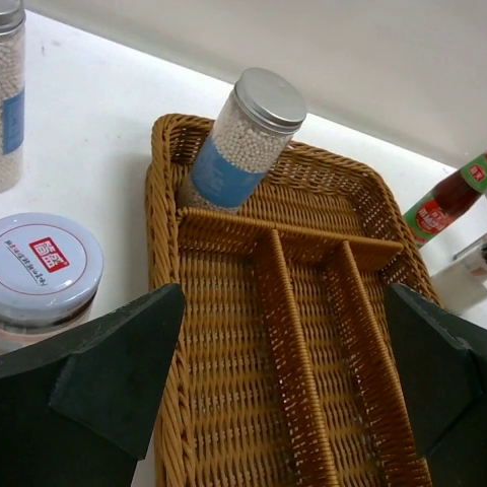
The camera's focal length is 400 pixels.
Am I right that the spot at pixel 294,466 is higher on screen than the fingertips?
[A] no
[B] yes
A
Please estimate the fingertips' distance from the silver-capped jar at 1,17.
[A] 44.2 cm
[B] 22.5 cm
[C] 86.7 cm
B
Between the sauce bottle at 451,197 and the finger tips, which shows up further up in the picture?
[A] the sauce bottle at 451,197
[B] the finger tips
A
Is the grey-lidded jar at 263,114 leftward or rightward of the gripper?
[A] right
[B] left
B
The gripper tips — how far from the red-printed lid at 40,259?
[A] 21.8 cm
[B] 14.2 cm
B
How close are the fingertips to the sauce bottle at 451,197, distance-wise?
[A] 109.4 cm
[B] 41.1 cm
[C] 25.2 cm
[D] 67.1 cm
B
